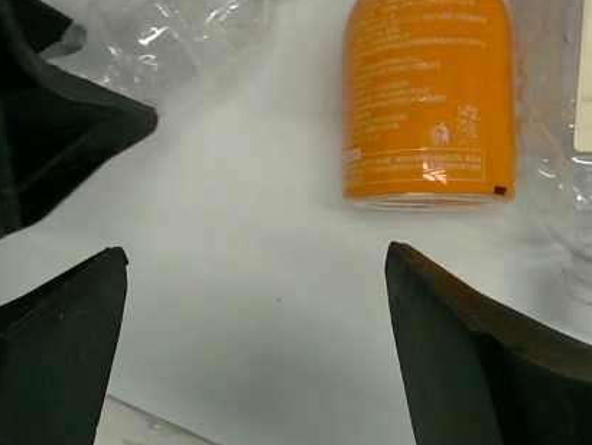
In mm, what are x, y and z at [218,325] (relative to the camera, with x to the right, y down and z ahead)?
(-42, 55, 310)

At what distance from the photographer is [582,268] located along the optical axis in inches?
7.89

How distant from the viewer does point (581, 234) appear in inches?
7.21

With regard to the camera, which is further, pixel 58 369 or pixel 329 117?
pixel 329 117

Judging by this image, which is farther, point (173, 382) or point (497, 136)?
point (173, 382)

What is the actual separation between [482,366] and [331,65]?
0.667 feet

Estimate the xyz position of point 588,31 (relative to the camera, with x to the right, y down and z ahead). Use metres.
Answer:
(0.082, -0.054, 0.158)

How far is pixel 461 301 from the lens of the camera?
0.344 feet

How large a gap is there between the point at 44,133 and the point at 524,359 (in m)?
0.18

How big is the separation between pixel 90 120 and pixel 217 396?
0.17 meters

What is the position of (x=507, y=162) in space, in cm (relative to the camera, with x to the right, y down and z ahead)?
(7.1, -2.0, 19.4)

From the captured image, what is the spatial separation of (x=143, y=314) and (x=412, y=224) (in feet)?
0.53

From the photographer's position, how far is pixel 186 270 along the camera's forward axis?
12.21 inches

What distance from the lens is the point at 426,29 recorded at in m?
0.19

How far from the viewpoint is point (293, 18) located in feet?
0.87

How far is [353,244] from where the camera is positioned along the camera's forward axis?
27.7 centimetres

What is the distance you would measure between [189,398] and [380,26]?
0.23 metres

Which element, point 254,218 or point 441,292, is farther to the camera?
point 254,218

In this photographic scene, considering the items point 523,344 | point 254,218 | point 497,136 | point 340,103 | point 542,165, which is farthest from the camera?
point 254,218

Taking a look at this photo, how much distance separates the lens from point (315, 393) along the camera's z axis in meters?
0.30

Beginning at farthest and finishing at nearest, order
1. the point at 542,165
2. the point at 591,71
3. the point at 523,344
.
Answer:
the point at 542,165 → the point at 591,71 → the point at 523,344

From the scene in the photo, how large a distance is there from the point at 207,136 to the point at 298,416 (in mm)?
153

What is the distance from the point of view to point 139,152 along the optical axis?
1.004 ft
